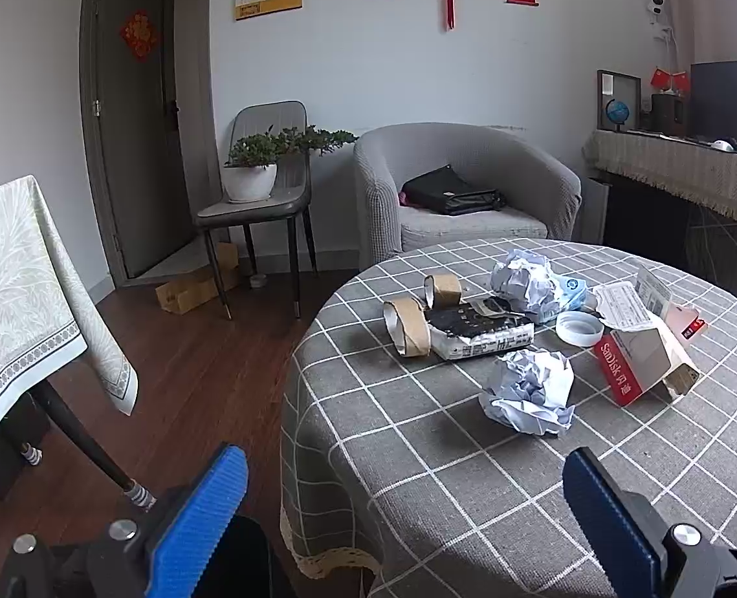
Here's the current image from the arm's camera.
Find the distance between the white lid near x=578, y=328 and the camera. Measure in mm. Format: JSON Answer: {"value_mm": 288}
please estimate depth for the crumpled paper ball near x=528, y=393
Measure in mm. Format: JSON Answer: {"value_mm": 194}
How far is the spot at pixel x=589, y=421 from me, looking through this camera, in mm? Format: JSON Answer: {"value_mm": 200}
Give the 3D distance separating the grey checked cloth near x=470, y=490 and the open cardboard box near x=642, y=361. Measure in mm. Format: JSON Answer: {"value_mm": 141}
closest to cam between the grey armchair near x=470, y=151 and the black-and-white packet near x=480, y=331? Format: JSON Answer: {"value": "black-and-white packet"}
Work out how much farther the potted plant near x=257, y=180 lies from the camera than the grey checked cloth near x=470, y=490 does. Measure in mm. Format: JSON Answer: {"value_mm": 1256}
